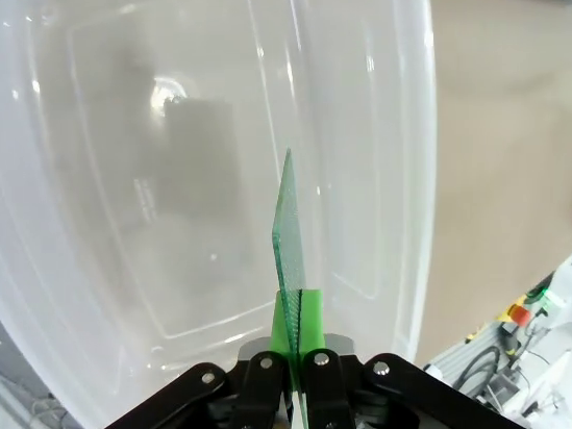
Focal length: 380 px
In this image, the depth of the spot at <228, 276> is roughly 11.0 in.
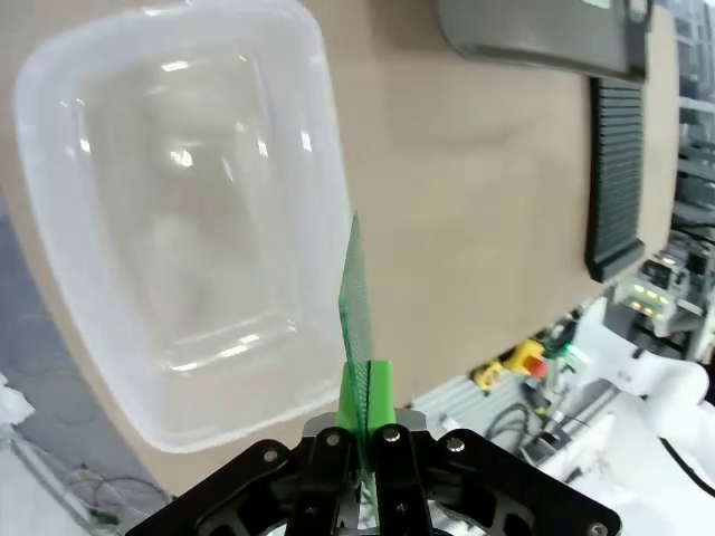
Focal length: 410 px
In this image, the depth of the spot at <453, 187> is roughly 18.3 in.
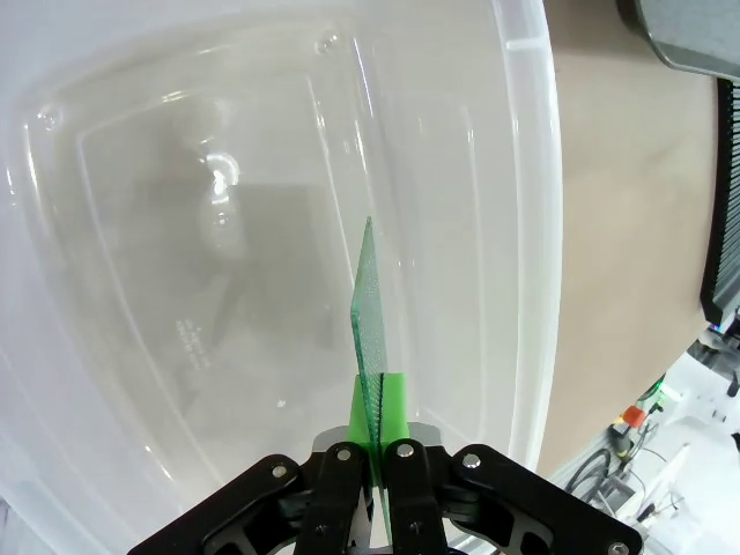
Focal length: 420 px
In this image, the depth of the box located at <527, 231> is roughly 5.9 in.
